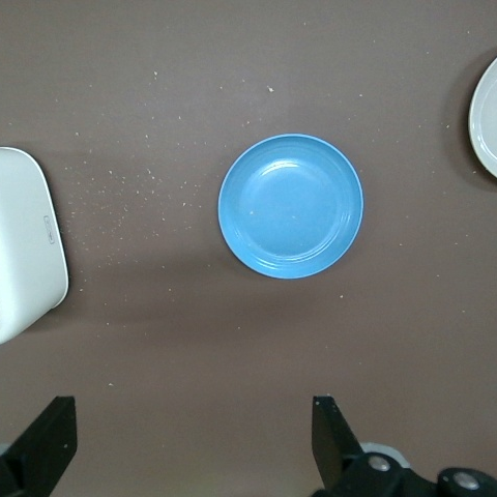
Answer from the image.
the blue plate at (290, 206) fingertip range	43 cm.
